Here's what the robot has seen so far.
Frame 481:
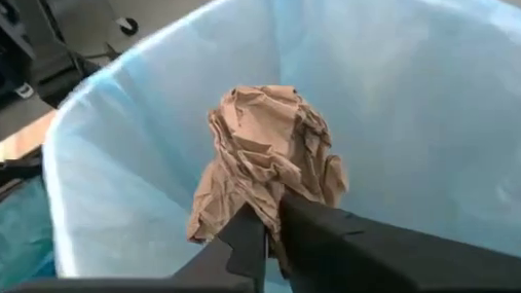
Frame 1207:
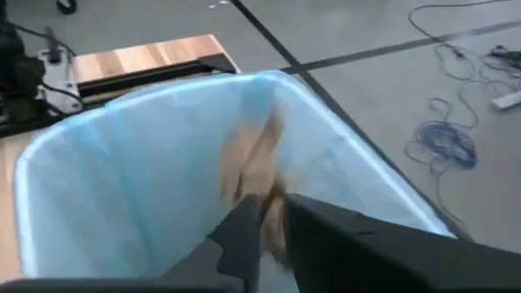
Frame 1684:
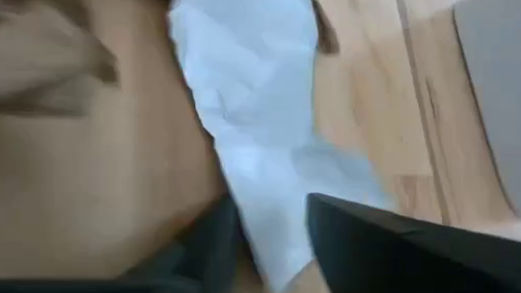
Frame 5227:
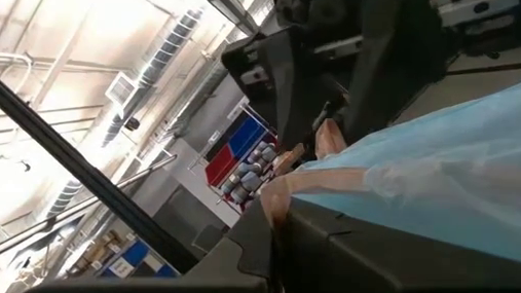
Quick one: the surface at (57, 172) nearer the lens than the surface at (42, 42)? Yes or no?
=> no
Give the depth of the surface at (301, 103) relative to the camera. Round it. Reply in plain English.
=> About 21 cm from the camera.
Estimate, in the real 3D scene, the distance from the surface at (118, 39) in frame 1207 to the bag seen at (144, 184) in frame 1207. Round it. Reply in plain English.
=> Best guess: 205 cm.
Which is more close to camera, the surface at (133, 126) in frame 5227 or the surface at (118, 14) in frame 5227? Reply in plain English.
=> The surface at (118, 14) in frame 5227 is the nearer one.
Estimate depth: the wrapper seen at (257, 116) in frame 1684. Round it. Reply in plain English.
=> The wrapper seen at (257, 116) in frame 1684 sits about 11 cm away.
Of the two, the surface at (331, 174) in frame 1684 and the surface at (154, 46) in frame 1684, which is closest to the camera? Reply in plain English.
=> It's the surface at (154, 46) in frame 1684.
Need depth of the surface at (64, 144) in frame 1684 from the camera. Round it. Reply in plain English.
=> Close to 7 cm.
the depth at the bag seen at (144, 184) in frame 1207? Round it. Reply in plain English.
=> Around 23 cm.
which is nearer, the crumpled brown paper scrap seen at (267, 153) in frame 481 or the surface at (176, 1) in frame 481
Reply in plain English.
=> The nearer one is the crumpled brown paper scrap seen at (267, 153) in frame 481.
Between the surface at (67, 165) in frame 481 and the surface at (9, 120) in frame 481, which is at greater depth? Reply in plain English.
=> The surface at (9, 120) in frame 481 is the more distant one.
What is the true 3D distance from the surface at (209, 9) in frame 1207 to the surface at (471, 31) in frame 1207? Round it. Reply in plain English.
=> It's about 208 cm.
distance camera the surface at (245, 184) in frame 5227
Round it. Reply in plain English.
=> The depth is 260 cm.
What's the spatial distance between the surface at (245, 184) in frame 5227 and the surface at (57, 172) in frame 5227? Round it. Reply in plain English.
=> Looks like 316 cm.
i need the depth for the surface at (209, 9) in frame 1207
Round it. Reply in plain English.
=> The depth is 239 cm.
